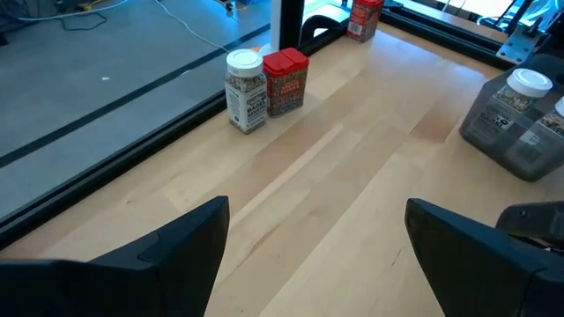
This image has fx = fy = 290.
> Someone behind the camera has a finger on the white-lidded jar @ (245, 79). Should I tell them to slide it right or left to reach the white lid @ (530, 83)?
Right
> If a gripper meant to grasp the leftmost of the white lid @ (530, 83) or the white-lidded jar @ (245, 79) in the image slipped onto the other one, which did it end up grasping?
The white lid
